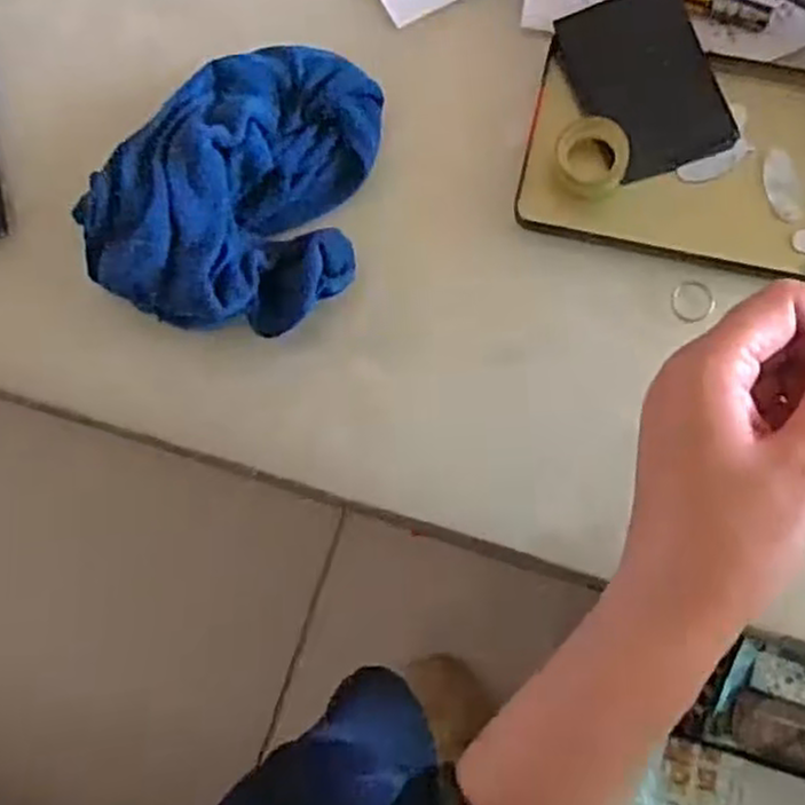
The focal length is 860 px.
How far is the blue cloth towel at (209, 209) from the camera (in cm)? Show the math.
Edges: (86, 189), (362, 187)
Physical size ≈ 13.5 cm
Size in pixels = sqrt((362 - 86)^2 + (189 - 187)^2) = 276 px
Depth = focal length * physical size / size in pixels = 860 * 13.5 / 276 = 42.1 cm
